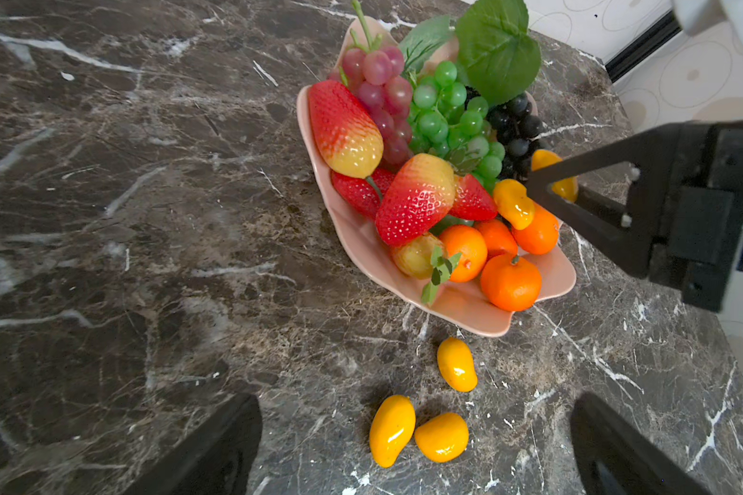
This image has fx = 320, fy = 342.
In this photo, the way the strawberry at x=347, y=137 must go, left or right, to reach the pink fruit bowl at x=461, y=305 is right.
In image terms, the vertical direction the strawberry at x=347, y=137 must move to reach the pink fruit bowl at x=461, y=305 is down.
